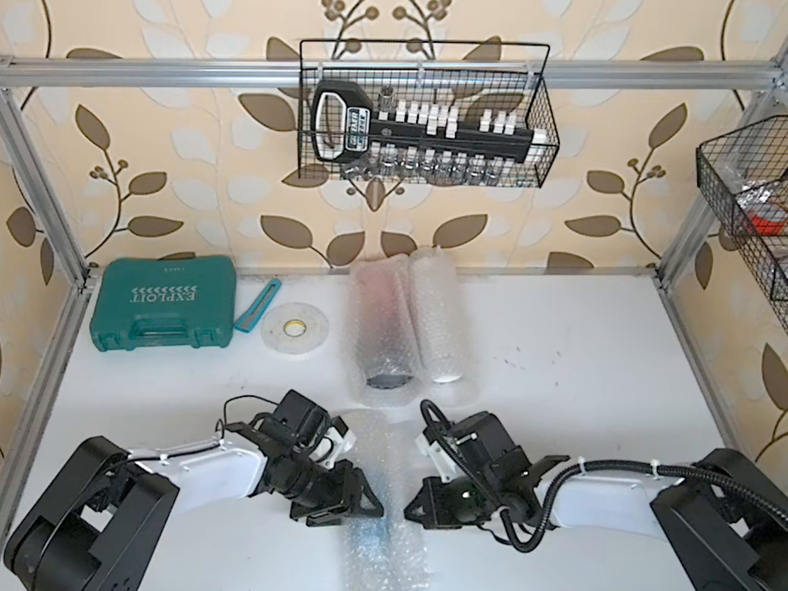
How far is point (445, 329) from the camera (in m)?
1.036
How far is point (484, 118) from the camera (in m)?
0.832
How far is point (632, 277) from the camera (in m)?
1.230
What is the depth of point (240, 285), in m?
1.209
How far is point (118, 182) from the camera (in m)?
1.109
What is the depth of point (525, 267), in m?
1.262
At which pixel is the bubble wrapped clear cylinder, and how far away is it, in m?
(438, 321), 1.049 m
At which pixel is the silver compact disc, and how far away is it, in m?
(297, 326), 1.141 m
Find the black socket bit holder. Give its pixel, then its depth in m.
(346, 124), 0.857 m
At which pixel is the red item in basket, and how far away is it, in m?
(755, 224), 0.829 m
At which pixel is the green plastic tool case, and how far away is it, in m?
(192, 302), 1.119 m
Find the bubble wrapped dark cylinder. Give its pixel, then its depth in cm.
(388, 342), 99.5 cm
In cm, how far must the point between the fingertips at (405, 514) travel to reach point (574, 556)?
24.2
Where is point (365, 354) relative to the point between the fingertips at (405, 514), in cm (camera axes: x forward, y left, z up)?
7.8, 5.6, 23.5
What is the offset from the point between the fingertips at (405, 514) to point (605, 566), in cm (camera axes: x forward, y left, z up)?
-5.0, -27.4, -5.7
